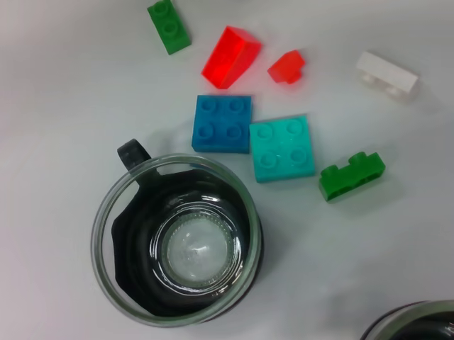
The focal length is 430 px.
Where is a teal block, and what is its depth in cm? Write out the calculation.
Pixel: (281, 146)
Opposite edges: (277, 119), (286, 178)
Apparent size = √((286 - 277)² + (178 - 119)²) = 60 px
Physical size ≈ 3.4 cm
Depth = focal length · physical size / apparent size = 430 · 3.4 / 60 = 24.4 cm
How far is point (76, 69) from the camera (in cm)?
28.0
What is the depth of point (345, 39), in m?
0.25
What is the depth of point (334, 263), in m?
0.22
